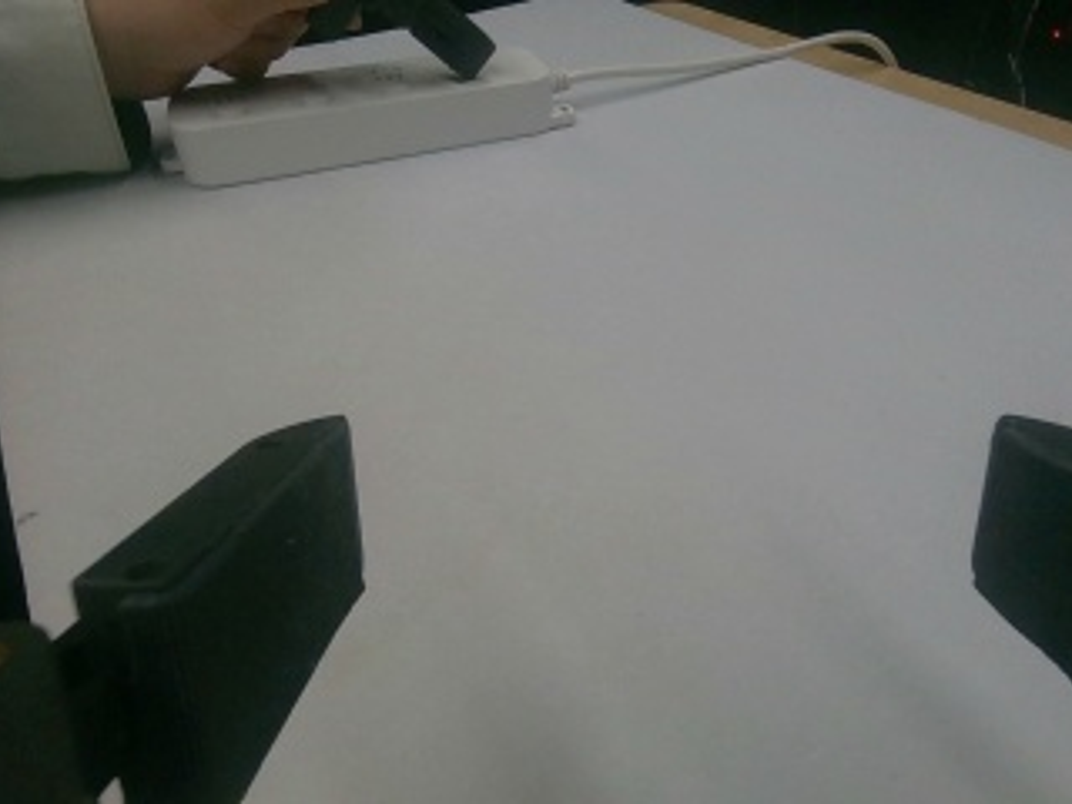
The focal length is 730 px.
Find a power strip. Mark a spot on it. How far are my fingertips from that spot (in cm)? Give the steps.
Where the fingertips would meet: at (646, 444), depth ≈ 11.2 cm
Power strip: at (336, 118), depth ≈ 37.5 cm
Ahead = object depth − fingertip depth = 37.5 − 11.2 = 26.3 cm
Right of the fingertips ≈ -13.9 cm
Down from the fingertips ≈ -15.3 cm
Total distance = √(ahead² + right² + down²) = √(26.3² + (-13.9)² + (-15.3)²) = 33.5 cm
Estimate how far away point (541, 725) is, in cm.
16.7
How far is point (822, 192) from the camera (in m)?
0.369
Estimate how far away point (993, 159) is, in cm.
40.1
